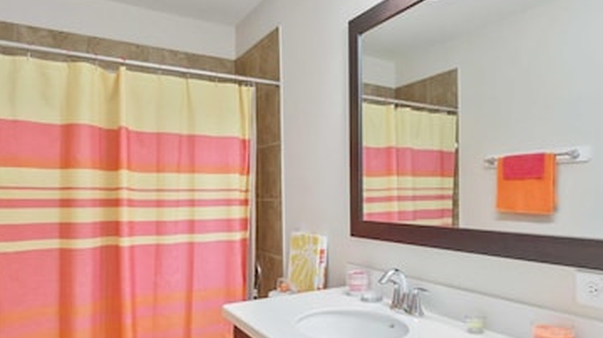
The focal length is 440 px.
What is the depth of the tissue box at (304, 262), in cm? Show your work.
Edges: (306, 232), (306, 291)
True span ≈ 27.9 cm
Span in the image = 291 - 232 = 59 px
Depth = focal length * true span / span in the image = 440 * 27.9 / 59 = 208.1 cm
